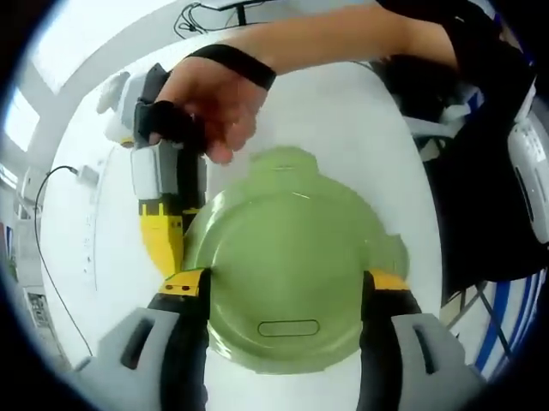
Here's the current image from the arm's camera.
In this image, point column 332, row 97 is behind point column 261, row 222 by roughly 5.3 inches.
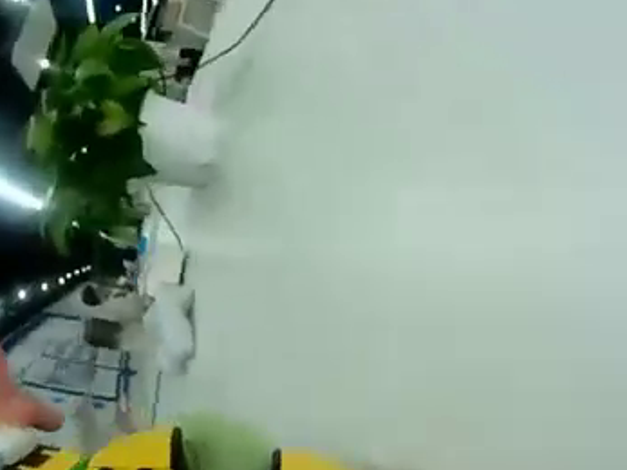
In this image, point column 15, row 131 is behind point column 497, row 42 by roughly 123.8 inches.
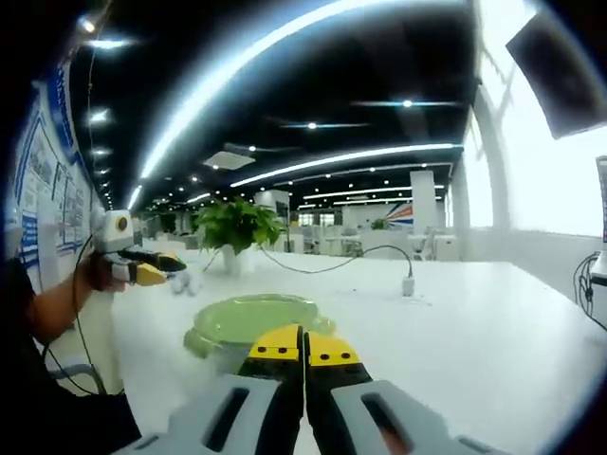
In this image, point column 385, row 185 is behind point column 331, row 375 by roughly 201.2 inches.
